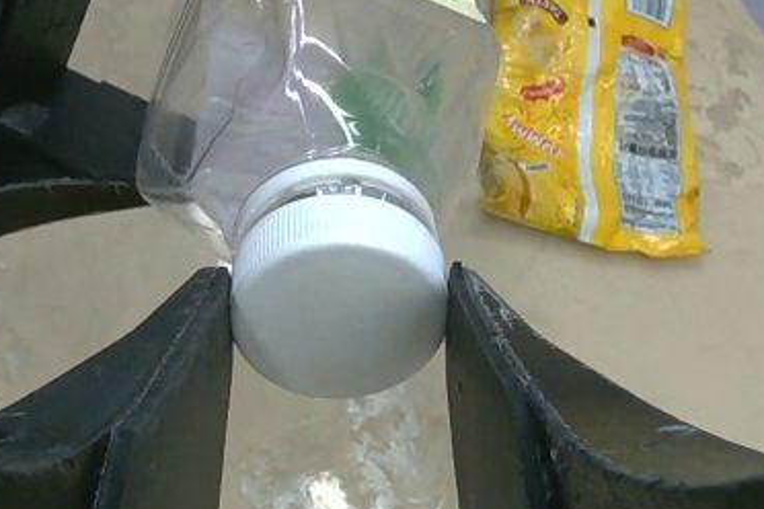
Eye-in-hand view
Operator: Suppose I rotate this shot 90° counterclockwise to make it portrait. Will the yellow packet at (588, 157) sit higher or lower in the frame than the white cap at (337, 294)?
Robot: higher
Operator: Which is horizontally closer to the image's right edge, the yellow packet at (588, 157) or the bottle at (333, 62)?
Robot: the yellow packet
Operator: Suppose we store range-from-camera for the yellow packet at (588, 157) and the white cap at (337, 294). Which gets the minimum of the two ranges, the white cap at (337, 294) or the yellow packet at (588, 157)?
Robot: the white cap
